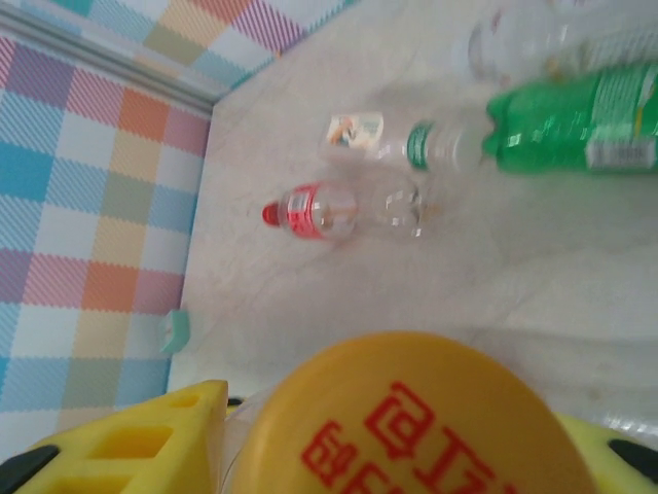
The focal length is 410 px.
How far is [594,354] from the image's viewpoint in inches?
9.90

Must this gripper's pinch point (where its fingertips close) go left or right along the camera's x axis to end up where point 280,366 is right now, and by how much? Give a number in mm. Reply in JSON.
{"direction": "left", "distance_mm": 56}

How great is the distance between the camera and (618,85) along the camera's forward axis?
215 mm

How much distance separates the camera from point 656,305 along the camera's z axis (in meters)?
0.23

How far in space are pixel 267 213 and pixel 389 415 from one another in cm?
45.8

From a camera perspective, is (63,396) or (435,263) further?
(63,396)

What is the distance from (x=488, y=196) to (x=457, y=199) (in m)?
0.03

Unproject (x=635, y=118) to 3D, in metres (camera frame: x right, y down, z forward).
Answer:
(0.162, -0.067, 0.208)

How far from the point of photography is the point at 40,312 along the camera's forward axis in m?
0.68

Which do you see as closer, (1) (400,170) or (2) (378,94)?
(1) (400,170)

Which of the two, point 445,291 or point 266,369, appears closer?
point 445,291

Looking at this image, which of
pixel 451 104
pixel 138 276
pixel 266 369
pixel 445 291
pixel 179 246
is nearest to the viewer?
pixel 445 291

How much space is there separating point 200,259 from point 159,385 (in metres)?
0.28

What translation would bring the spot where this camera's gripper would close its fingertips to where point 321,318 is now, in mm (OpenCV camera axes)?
(-5, 44, 365)

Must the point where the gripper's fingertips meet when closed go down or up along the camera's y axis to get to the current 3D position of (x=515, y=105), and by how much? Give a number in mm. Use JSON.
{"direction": "up", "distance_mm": 129}

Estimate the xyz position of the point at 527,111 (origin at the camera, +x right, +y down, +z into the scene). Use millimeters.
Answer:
(130, -87, 257)

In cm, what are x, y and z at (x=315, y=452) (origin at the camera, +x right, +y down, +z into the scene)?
(-0.1, 2.6, 5.2)

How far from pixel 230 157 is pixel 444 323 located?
0.53m

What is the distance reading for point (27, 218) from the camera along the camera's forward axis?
2.219ft

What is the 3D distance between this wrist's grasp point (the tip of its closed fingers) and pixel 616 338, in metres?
0.23

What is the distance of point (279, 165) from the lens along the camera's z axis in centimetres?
59.4

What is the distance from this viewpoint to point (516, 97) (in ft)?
0.86

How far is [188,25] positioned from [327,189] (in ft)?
1.47

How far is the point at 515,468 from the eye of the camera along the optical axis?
50 millimetres

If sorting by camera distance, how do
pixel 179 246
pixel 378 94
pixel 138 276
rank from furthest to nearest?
pixel 179 246 > pixel 138 276 > pixel 378 94

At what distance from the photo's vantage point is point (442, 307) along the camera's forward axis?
0.34 metres

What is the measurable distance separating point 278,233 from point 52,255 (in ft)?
1.42
